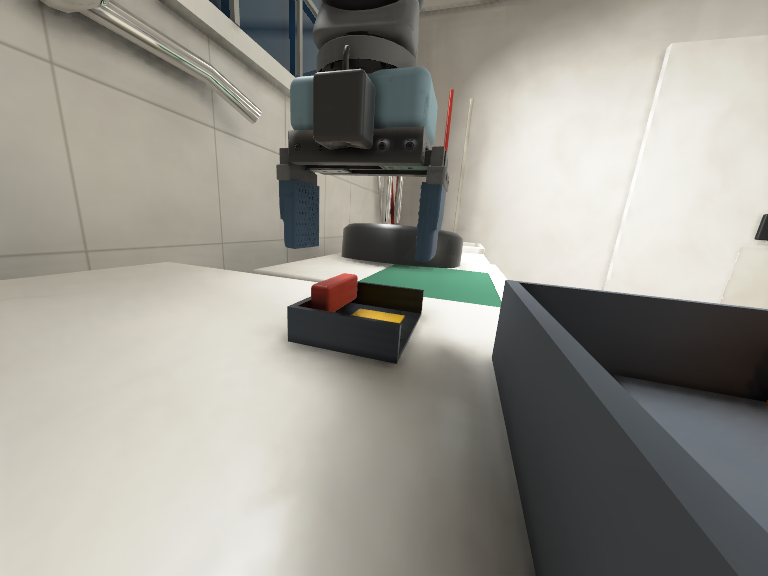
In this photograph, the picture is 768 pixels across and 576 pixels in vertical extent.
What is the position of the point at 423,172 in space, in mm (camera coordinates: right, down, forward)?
(30, -88, 207)

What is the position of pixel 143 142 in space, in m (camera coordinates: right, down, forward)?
(-0.498, -0.301, 0.562)

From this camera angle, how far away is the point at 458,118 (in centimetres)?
226.5

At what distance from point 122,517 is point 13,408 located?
9.1 centimetres

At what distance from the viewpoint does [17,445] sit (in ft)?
0.320

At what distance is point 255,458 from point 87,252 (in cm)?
65.3

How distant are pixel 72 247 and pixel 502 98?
2.655 metres

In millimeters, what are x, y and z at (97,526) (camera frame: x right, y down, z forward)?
(-79, 66, 75)

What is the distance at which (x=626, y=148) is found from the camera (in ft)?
6.562

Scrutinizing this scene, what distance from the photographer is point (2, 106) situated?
15.41 inches

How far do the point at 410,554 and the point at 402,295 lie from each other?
0.672ft

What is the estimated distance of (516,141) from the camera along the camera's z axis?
7.164 feet

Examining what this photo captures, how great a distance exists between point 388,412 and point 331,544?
57mm

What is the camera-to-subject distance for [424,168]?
0.606 feet

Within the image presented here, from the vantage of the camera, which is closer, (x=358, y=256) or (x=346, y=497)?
(x=346, y=497)

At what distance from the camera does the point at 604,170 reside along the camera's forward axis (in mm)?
2063

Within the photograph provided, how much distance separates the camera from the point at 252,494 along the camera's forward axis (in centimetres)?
8.6

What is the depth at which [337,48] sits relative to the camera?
160 mm

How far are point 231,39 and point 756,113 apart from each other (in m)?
2.971

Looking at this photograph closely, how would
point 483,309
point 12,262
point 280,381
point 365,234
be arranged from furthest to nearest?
point 365,234 → point 12,262 → point 483,309 → point 280,381

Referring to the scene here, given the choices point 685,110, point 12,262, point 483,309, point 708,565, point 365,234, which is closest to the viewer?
point 708,565

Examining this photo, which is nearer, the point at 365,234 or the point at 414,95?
the point at 414,95

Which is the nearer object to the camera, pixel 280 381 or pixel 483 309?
pixel 280 381
